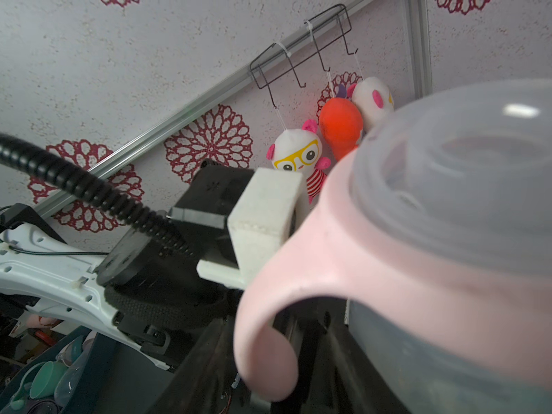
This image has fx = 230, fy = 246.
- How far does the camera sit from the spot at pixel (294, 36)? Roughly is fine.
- Depth: 49 centimetres.
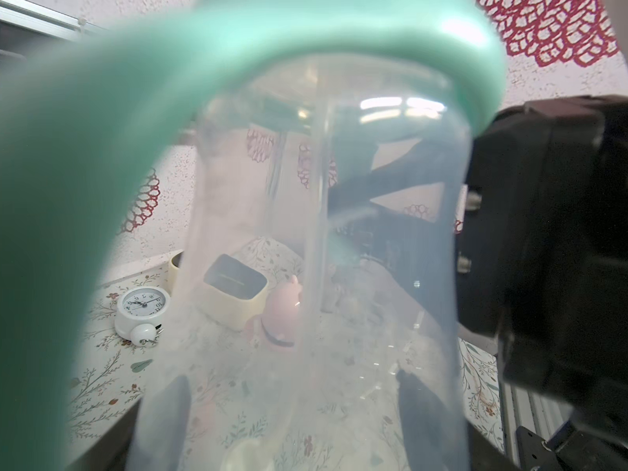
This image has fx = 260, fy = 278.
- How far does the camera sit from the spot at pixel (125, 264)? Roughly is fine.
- Depth: 56 centimetres.
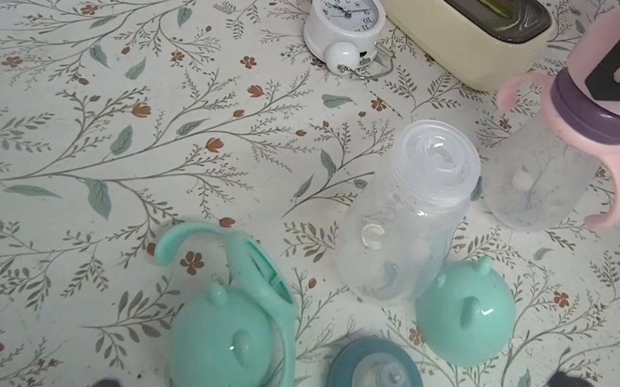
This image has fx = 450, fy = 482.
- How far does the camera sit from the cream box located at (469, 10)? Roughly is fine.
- Depth: 45 centimetres.
